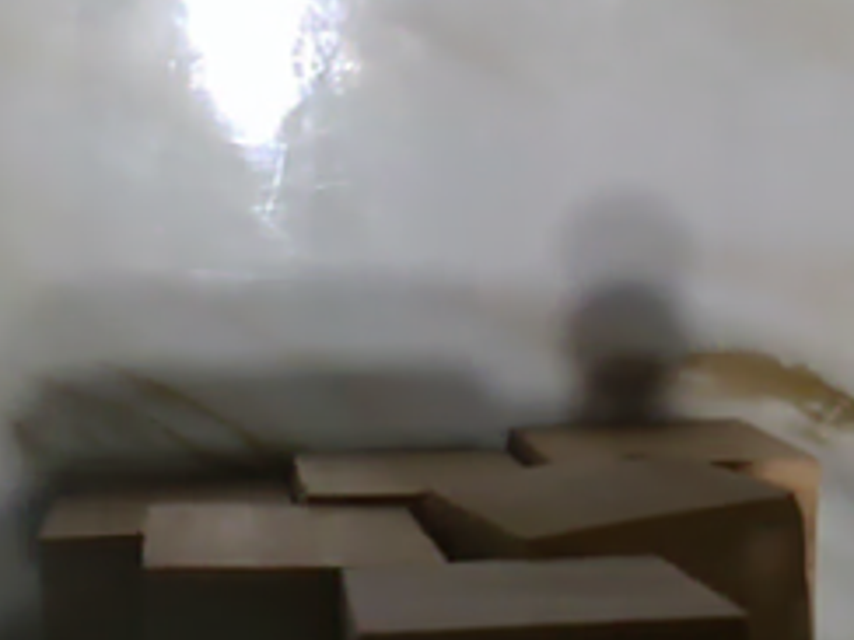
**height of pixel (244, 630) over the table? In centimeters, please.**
11.2 cm.

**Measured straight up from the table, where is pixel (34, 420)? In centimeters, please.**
0.0 cm.

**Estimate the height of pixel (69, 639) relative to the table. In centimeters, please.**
5.3 cm.

